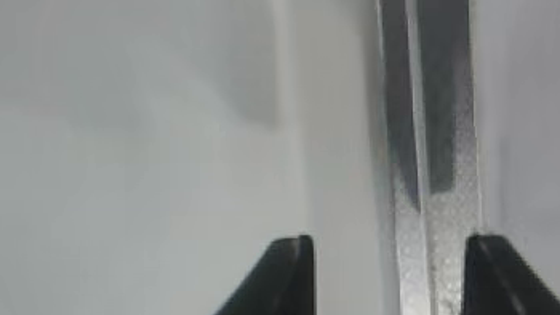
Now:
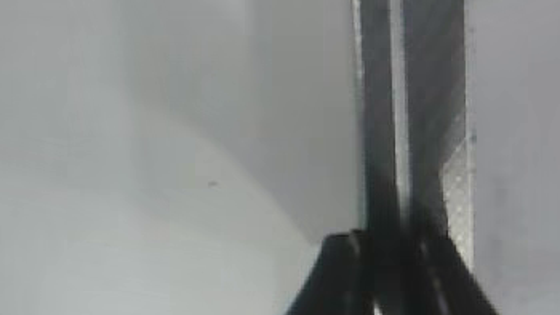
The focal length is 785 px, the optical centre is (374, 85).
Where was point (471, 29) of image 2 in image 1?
[479, 49]
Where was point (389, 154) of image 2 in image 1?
[414, 153]
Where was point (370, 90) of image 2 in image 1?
[397, 100]
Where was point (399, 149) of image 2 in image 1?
[421, 149]
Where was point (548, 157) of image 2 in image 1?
[546, 156]
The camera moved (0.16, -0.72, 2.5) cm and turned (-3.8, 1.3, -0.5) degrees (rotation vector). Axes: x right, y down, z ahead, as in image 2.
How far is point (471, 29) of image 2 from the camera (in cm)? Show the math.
In image 1: (479, 49)
Lens distortion: small
Corrected for the turn = (479, 49) rotated by (3.8, -1.3, 0.5) degrees = (462, -2)
Disparity in y = -2 − 29 = -31 px
Pixels from centre = -2 − 85 = -87 px
Depth = (focal length × move down − pixels from centre × move ahead) ÷ disparity = (785 × (-0.72) − (-87) × 2.5) ÷ (-31) = (-565.2 − (-217.5)) ÷ (-31) = -347.7 ÷ (-31) = 11.2 cm
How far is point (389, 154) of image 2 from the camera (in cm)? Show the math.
In image 1: (414, 153)
Lens distortion: small
Corrected for the turn = (414, 153) rotated by (3.8, -1.3, 0.5) degrees = (396, 101)
Disparity in y = 101 − 154 = -53 px
Pixels from centre = 101 − 85 = 16 px
Depth = (focal length × move down − pixels from centre × move ahead) ÷ disparity = (785 × (-0.72) − 16 × 2.5) ÷ (-53) = (-565.2 − 40) ÷ (-53) = -605.2 ÷ (-53) = 11.4 cm
